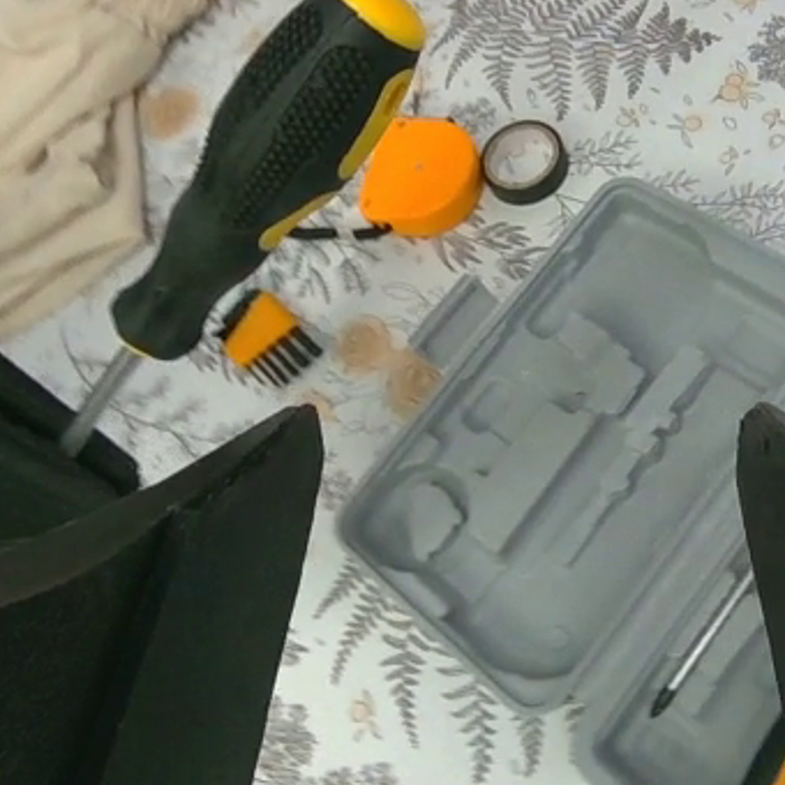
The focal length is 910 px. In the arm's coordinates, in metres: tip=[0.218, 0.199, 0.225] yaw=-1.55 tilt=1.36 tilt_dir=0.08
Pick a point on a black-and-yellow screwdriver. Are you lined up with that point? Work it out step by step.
Black-and-yellow screwdriver: pixel (315, 95)
Spot straight below the gripper: (695, 612)
Error right in the image: about -0.022 m
Error up in the image: about 0.044 m
Image right, in the arm's axes = (cos(yaw), sin(yaw)) = (cos(-1.55), sin(-1.55)) = (0.021, -1.000)
Image up, in the arm's axes = (-sin(yaw), cos(yaw)) = (1.000, 0.021)
Move = error right * image right + error up * image up = -0.022 * (0.021, -1.000) + 0.044 * (1.000, 0.021) = (0.044, 0.023) m
Goal = tip + move = (0.218, 0.199) + (0.044, 0.023) = (0.262, 0.222) m
Length of the move = sqrt(0.044^2 + 0.023^2) = 0.050 m
Lined up (within 0.02 m)? 0.050 >= 0.02, so no
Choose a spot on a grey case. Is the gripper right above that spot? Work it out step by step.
Grey case: pixel (550, 516)
Spot straight below the gripper: (695, 612)
Error right in the image: about -0.055 m
Error up in the image: about 0.042 m
Image right, in the arm's axes = (cos(yaw), sin(yaw)) = (cos(-1.55), sin(-1.55)) = (0.021, -1.000)
Image up, in the arm's axes = (-sin(yaw), cos(yaw)) = (1.000, 0.021)
Move = error right * image right + error up * image up = -0.055 * (0.021, -1.000) + 0.042 * (1.000, 0.021) = (0.041, 0.056) m
Goal = tip + move = (0.218, 0.199) + (0.041, 0.056) = (0.259, 0.255) m
Length of the move = sqrt(0.041^2 + 0.056^2) = 0.069 m
Lined up (within 0.02 m)? 0.069 >= 0.02, so no
